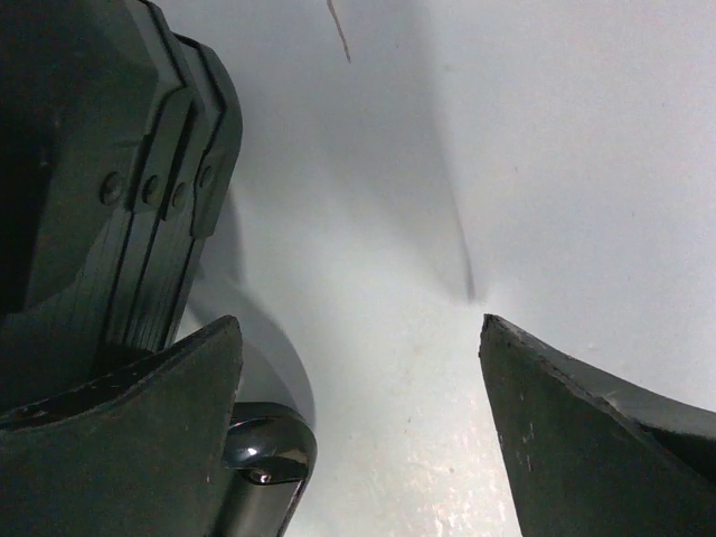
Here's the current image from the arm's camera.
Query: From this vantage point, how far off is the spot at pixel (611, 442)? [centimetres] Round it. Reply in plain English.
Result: 7 cm from the camera.
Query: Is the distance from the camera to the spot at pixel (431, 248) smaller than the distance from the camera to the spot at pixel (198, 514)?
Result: No.
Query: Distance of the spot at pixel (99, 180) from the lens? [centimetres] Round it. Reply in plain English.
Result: That's 9 cm.
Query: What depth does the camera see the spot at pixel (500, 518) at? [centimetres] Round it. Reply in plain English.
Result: The spot at pixel (500, 518) sits about 18 cm away.
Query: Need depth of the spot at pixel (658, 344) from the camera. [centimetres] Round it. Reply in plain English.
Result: 16 cm or so.
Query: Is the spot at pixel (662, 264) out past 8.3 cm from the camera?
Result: Yes.
